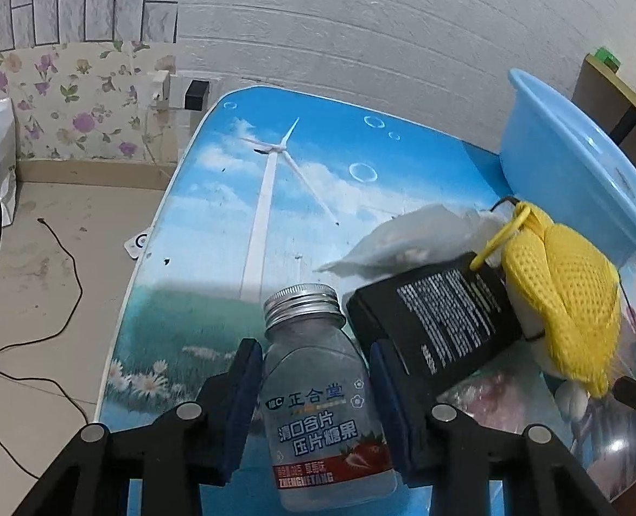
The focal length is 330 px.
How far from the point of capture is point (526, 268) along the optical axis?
12.3cm

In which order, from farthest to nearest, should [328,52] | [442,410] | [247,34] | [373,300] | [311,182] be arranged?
[328,52]
[247,34]
[311,182]
[373,300]
[442,410]

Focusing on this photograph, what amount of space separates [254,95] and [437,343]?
0.245 m

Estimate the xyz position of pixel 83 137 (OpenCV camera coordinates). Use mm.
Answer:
(-610, -317, 671)

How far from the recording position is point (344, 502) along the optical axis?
0.269ft

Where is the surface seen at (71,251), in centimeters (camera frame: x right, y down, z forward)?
(-63.0, -1.9, 68.1)

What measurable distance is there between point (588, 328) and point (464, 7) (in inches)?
25.77

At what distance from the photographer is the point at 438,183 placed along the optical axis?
252 mm

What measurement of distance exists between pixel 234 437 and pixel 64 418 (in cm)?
71.0

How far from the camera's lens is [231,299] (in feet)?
0.500

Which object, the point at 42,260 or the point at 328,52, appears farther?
the point at 42,260

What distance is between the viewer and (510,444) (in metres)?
0.063

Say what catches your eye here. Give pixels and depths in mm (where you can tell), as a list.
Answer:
- picture-printed table (257, 203): 191 mm
- black box (437, 311): 147 mm
- clear candy bottle (323, 410)
- white plastic bag (410, 237): 156 mm

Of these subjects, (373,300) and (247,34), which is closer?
(373,300)

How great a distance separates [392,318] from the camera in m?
0.139

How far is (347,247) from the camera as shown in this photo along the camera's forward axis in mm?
189

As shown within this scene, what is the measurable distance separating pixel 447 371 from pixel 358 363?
0.180 ft

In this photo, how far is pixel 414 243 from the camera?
0.156 m
